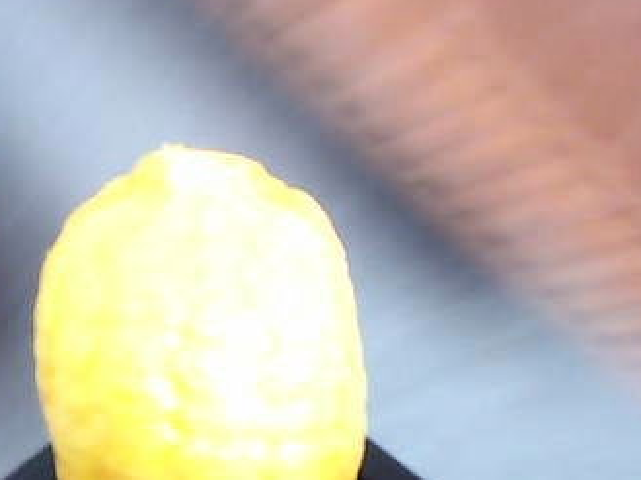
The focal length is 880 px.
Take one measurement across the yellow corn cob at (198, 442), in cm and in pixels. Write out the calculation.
True size: about 4.3 cm
Opposite edges: (51, 442), (365, 442)
Size in pixels = 365 - 51 = 314 px
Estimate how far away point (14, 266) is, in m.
0.348
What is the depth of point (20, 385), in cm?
33.6
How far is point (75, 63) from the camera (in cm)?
37.6
